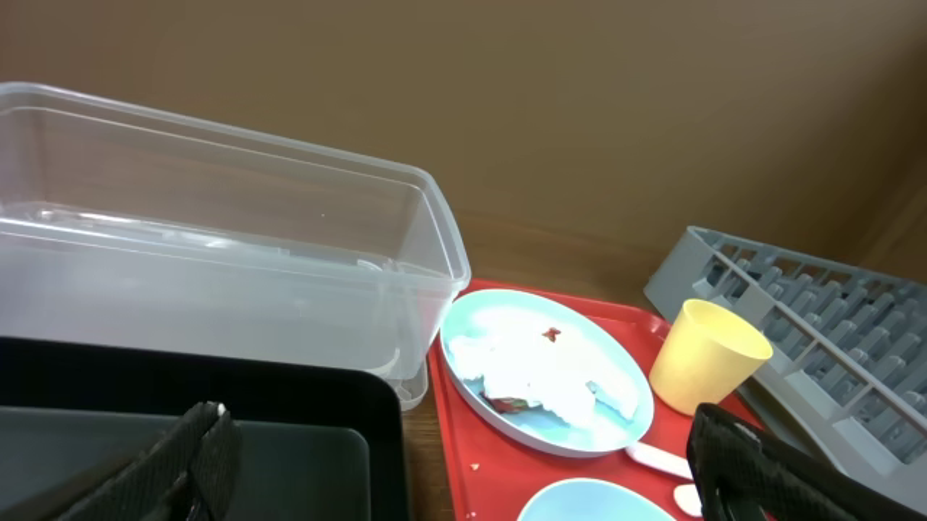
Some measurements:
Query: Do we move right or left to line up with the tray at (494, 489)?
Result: right
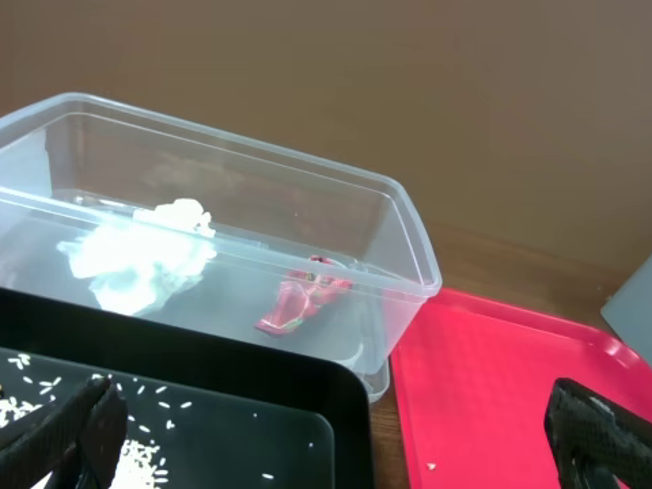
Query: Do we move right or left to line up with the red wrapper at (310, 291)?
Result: left
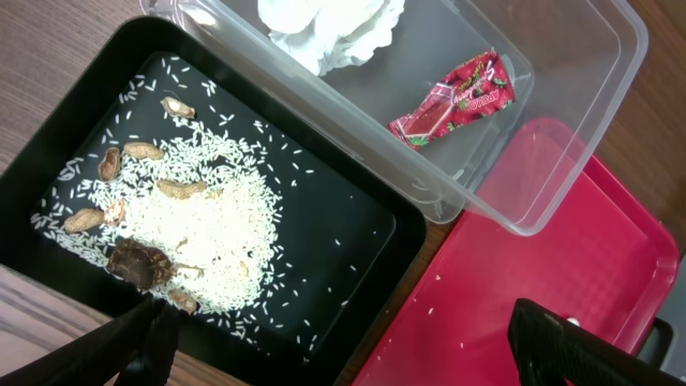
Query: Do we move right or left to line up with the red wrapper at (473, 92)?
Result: right
